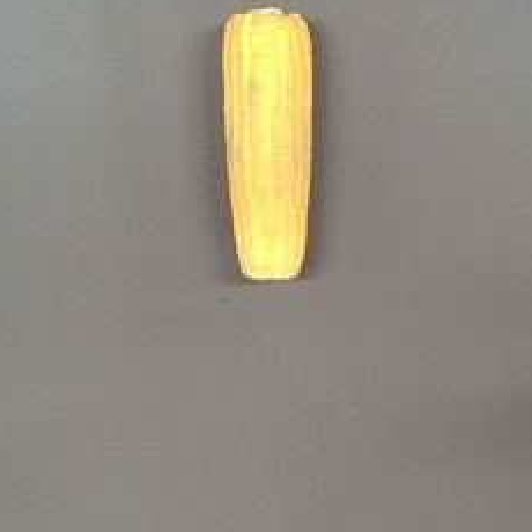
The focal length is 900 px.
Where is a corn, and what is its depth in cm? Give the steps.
Location: (267, 42)
Edge pixels: (267, 10), (267, 278)
Apparent size = 278 - 10 = 268 px
Physical size ≈ 15.3 cm
Depth = focal length · physical size / apparent size = 900 · 15.3 / 268 = 51.4 cm
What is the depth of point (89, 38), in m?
0.531
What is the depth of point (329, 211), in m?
0.561
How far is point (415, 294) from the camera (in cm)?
57.6
